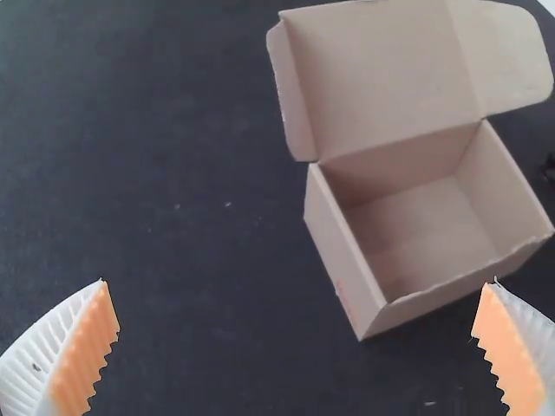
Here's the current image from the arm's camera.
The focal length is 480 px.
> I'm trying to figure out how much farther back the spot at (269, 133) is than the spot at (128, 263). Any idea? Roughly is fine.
0.09 meters
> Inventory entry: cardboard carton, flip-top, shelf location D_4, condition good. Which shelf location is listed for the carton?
D_4
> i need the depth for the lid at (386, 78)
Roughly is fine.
0.37 meters
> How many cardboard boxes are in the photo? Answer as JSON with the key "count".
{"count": 1}
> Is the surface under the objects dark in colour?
Yes, the surface is dark.
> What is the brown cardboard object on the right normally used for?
Packing, storing or shipping things
